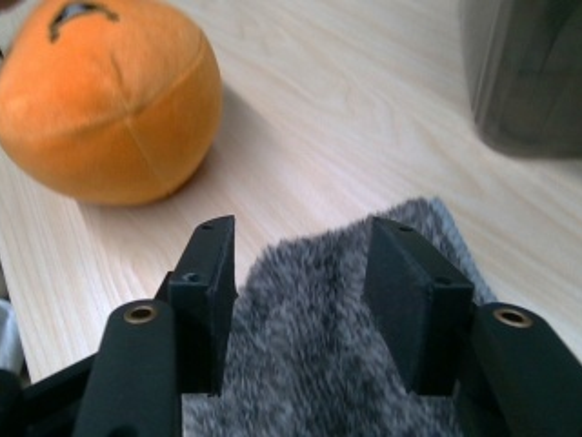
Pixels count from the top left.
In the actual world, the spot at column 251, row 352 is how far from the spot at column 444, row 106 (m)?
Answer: About 0.199m.
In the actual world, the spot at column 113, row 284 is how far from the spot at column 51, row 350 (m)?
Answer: About 0.043m.
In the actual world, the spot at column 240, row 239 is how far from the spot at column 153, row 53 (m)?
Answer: About 0.102m.
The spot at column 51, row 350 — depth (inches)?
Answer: About 7.5in.
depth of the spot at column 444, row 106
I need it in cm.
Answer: About 25.9cm.
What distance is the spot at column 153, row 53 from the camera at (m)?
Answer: About 0.174m.
